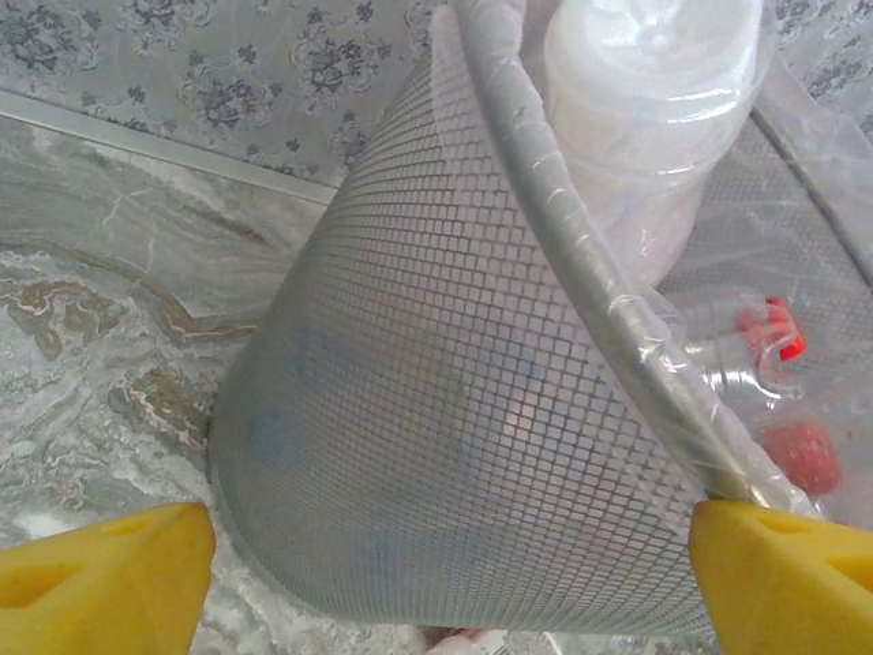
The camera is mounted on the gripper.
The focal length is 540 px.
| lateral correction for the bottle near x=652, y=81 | right |
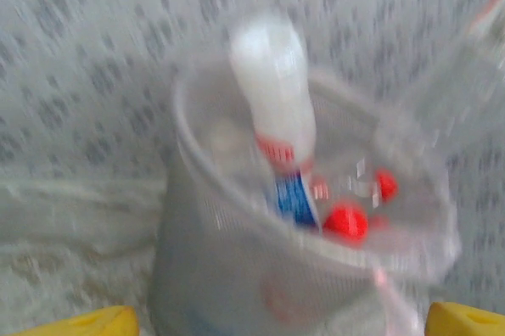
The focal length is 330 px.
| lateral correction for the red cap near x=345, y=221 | right |
